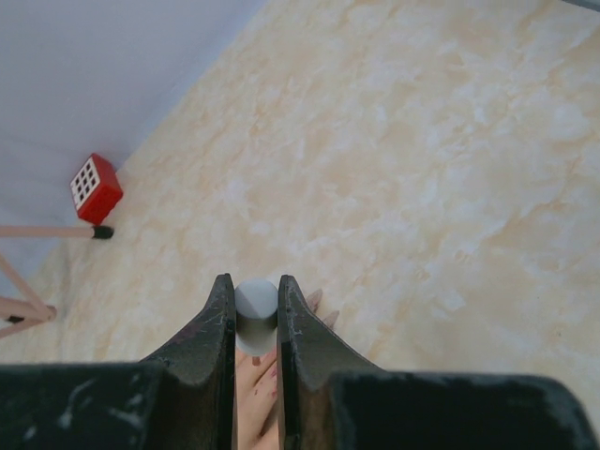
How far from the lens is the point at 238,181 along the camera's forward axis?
1.427ft

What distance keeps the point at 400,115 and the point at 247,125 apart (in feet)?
0.605

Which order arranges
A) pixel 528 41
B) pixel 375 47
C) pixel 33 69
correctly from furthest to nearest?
1. pixel 33 69
2. pixel 375 47
3. pixel 528 41

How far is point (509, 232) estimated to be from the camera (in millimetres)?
271

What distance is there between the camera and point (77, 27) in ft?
1.591

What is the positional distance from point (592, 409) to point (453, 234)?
4.84 inches

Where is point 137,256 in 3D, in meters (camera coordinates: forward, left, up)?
(0.487, 0.201, -0.039)

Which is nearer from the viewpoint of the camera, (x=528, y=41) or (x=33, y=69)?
(x=528, y=41)

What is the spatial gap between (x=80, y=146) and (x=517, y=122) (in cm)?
56.5

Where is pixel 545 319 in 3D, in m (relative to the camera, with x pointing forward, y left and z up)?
(0.242, -0.142, -0.055)

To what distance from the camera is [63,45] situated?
490 mm

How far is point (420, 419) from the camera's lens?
0.107 feet

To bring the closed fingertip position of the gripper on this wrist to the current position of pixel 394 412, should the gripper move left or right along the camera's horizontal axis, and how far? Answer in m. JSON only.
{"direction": "right", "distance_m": 0.022}

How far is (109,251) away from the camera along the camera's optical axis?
1.728ft

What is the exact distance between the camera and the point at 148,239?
486 mm

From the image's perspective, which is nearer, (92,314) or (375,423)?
(375,423)

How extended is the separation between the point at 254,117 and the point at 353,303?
254 mm

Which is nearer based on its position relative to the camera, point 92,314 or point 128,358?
point 128,358

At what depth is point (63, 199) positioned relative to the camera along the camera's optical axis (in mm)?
626

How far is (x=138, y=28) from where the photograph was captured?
0.517 meters

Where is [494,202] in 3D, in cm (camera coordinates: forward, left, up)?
(28.3, -13.1, 1.6)

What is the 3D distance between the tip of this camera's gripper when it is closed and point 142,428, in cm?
11.1

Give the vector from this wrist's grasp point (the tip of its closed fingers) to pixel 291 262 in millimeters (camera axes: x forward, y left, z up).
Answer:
(209, -6, -11)

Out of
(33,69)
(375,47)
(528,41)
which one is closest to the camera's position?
(528,41)

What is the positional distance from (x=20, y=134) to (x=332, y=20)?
1.461 ft

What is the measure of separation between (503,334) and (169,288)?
0.321 m

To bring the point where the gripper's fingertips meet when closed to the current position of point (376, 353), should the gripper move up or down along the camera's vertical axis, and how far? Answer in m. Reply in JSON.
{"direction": "down", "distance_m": 0.069}
